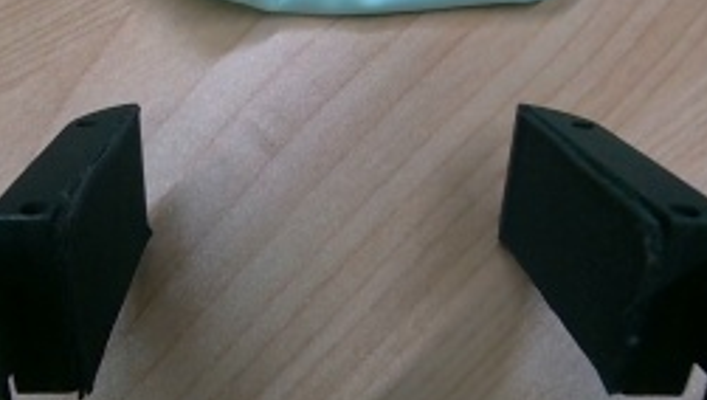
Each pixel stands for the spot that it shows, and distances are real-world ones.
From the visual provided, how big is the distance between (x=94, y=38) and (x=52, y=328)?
0.237 feet

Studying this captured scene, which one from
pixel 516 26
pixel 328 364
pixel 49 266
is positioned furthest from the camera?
pixel 516 26

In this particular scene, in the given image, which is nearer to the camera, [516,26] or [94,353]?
[94,353]

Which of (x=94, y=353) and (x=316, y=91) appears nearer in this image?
(x=94, y=353)

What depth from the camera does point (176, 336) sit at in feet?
0.325

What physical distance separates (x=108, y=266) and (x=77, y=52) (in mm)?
61

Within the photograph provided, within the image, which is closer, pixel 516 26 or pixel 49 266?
pixel 49 266

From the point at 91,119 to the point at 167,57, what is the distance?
0.120 feet

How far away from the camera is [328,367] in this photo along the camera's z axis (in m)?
0.100

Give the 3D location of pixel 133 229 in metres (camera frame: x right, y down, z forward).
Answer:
(-0.033, 0.004, 0.088)

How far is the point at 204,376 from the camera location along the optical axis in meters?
0.097

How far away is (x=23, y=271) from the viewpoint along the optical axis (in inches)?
2.49

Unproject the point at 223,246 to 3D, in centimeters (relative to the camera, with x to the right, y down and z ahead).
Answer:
(-2.3, 0.8, 10.5)

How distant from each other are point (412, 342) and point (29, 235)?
63 mm

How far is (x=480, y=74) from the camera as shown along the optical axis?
12.2 centimetres

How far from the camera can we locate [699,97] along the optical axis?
125mm

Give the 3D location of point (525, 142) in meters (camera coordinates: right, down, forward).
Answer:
(0.024, -0.008, 0.091)

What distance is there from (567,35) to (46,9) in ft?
0.355

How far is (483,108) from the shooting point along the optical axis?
120 mm

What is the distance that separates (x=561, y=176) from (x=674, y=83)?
0.059m

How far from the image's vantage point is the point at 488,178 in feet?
0.376

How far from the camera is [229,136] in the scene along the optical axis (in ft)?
0.369

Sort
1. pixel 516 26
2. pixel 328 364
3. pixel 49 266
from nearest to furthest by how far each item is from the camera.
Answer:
1. pixel 49 266
2. pixel 328 364
3. pixel 516 26
